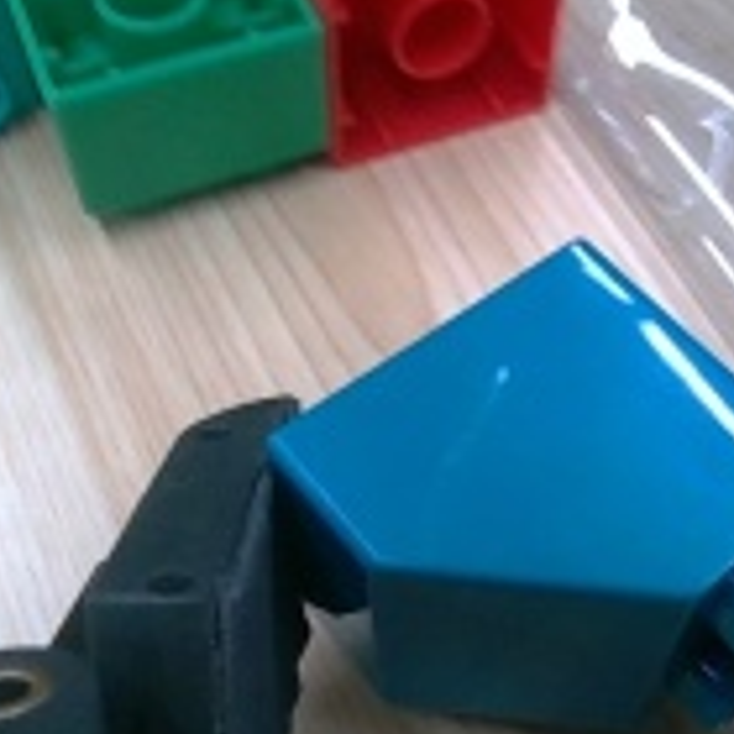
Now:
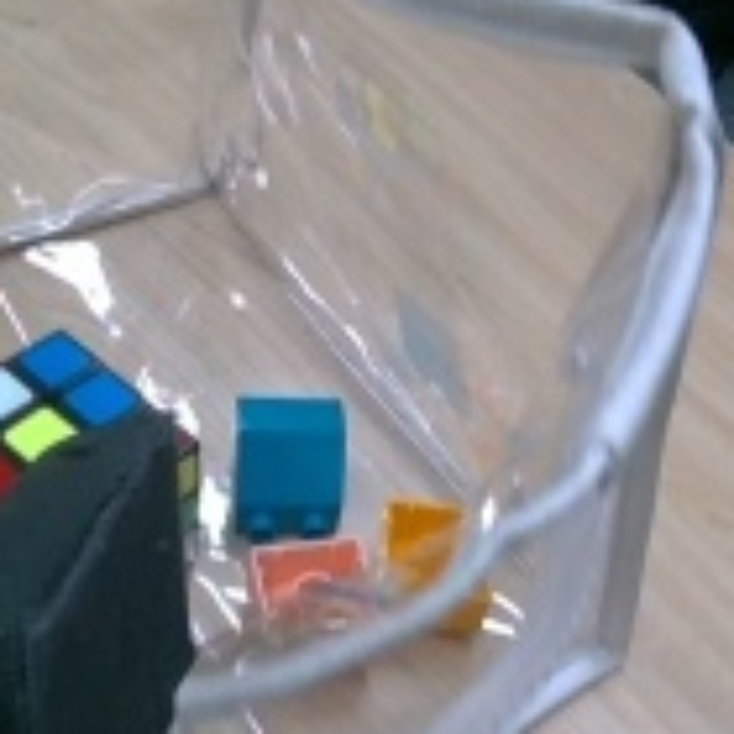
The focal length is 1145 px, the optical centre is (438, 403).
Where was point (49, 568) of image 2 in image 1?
on the gripper
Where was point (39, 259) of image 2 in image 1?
out of view
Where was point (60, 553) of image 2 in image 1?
on the gripper
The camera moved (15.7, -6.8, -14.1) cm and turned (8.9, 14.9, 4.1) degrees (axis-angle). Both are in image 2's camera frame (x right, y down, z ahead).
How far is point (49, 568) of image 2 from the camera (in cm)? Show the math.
Match in image 1: it moves with the camera, so can't triangulate
Estimated depth ≈ 7.3 cm
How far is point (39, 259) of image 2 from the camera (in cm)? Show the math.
Match in image 1: out of view, so can't triangulate
Estimated depth ≈ 40.4 cm
